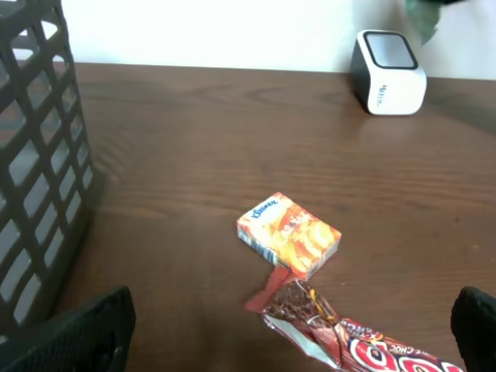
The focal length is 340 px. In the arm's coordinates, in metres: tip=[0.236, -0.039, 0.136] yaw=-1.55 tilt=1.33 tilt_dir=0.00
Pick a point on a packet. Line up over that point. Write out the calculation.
Packet: at (333, 339)
Where the gripper would land: below the picture
Error right in the picture ≈ 0.042 m
Error up in the picture ≈ 0.050 m
Picture right, in the arm's axes = (cos(yaw), sin(yaw)) = (cos(-1.55), sin(-1.55)) = (0.021, -1.000)
Picture up, in the arm's axes = (-sin(yaw), cos(yaw)) = (1.000, 0.021)
Move = error right · picture right + error up · picture up = 0.042 · (0.021, -1.000) + 0.050 · (1.000, 0.021) = (0.051, -0.041) m
Target = tip + move = (0.236, -0.039) + (0.051, -0.041) = (0.287, -0.080) m
Length of the move = √(0.051² + (-0.041)²) = 0.065 m
Lined up before the move (within 0.02 m)? 0.065 ≥ 0.02, so no
